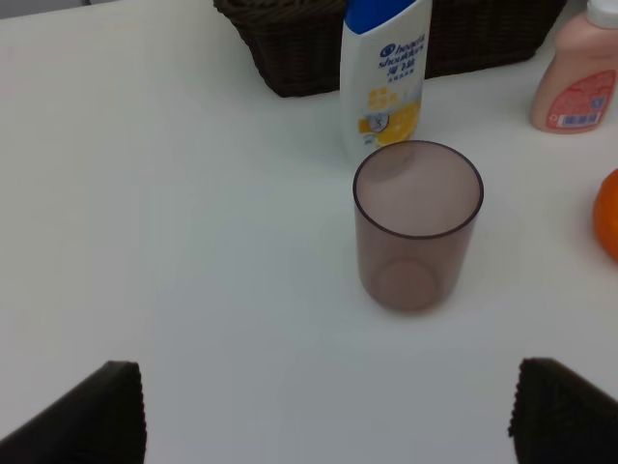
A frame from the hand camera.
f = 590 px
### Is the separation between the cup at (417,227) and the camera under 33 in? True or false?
True

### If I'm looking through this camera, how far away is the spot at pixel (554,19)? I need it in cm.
About 48.3 cm from the camera.

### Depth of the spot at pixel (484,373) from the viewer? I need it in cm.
It's 36.3 cm away.

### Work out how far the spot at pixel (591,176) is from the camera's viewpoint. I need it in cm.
It's roughly 44.9 cm from the lens.

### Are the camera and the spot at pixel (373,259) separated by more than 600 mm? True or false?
False

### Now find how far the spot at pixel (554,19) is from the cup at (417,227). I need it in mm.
About 244 mm, straight-line.

